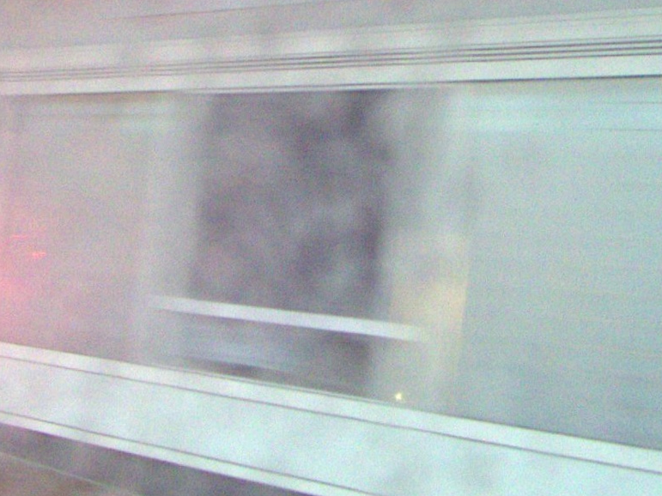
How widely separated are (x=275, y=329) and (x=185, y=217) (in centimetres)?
88

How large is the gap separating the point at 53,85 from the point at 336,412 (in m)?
2.94

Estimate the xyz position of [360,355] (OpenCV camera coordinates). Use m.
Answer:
(0.16, 0.56, 4.57)

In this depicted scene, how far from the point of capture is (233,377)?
485 cm

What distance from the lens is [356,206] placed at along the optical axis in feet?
15.3

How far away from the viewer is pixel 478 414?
415 cm

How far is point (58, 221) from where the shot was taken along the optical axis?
559 centimetres

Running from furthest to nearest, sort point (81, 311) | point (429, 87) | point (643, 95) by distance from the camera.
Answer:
point (81, 311) > point (429, 87) > point (643, 95)

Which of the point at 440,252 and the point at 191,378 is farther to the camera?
the point at 191,378

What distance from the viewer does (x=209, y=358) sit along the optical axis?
4958mm

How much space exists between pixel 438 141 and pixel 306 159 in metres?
0.79

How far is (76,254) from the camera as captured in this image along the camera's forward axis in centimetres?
551

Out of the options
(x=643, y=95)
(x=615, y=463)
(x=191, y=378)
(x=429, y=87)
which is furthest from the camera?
(x=191, y=378)

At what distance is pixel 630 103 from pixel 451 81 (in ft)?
2.90

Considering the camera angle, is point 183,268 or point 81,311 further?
point 81,311

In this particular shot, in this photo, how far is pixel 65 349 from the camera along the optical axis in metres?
5.40

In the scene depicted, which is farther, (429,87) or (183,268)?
(183,268)

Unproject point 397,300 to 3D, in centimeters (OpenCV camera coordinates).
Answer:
(35, 27, 445)

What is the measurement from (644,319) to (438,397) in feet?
3.45

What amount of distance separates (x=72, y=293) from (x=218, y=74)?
167 centimetres

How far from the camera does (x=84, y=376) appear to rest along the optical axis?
17.4ft

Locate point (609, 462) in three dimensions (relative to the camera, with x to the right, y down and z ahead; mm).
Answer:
(1261, 936, 3818)

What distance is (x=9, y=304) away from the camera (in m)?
5.79
